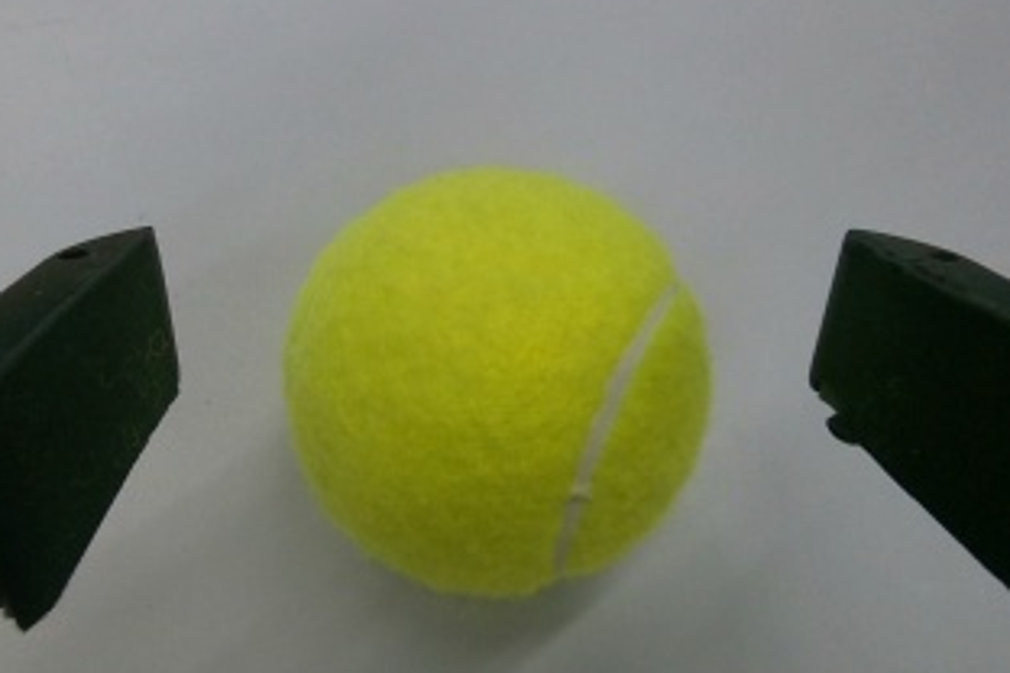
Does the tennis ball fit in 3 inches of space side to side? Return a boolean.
true
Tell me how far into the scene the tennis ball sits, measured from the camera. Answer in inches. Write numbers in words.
three inches
